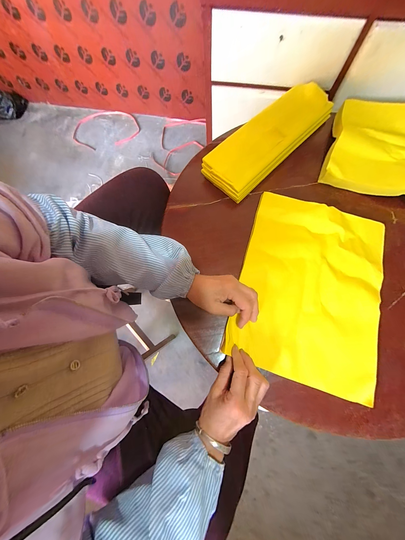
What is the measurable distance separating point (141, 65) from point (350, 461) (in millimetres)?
2038

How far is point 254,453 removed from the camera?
2.332 feet

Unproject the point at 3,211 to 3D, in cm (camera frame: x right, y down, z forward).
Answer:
(-20.6, -6.0, 18.7)

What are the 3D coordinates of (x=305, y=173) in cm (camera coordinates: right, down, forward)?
(25.4, -23.8, 44.6)

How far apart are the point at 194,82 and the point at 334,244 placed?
46.79 inches

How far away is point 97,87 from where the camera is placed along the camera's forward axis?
1.10 m

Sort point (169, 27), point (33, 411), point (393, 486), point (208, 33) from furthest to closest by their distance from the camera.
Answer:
point (169, 27)
point (393, 486)
point (208, 33)
point (33, 411)

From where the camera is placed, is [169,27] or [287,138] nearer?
[287,138]

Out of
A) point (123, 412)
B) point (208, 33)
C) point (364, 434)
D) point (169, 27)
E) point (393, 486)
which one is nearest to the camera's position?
point (123, 412)

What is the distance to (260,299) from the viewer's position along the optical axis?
1.202 feet

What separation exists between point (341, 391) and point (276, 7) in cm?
80.1

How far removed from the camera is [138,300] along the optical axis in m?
0.51

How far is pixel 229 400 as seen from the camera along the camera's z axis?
271mm

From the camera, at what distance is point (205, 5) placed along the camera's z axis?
16.78 inches

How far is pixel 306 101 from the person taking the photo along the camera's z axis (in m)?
0.45

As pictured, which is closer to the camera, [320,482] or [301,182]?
[301,182]

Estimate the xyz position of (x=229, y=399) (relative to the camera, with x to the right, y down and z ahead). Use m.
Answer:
(0.041, 0.194, 0.272)

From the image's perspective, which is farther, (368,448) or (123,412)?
(368,448)

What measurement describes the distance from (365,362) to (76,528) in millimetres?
437

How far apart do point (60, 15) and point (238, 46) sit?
40.84 inches

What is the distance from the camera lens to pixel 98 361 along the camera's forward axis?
22.9 cm

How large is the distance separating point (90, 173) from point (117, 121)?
0.42m

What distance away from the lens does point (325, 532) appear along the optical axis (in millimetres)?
644
